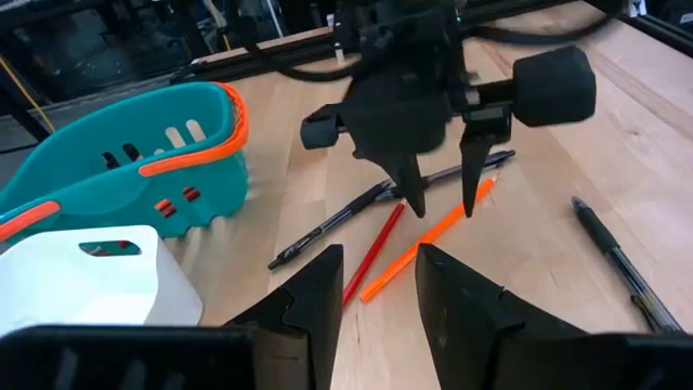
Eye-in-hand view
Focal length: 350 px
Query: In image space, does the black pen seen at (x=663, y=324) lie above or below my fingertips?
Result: below
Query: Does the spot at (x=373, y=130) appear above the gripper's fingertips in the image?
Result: yes
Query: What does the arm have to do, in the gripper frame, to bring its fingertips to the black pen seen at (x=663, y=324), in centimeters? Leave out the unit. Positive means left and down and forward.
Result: -17, 8, 7
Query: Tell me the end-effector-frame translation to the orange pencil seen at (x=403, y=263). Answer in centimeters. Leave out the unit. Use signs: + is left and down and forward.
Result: -3, 9, 15
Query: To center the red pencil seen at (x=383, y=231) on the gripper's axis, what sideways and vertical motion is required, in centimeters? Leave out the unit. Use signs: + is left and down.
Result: -2, 8
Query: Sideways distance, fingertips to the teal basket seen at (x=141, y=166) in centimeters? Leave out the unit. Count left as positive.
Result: 18
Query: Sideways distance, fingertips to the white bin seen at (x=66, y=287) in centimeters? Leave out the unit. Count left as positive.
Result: 25
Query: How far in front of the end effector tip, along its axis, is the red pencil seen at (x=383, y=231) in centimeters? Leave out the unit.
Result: 18
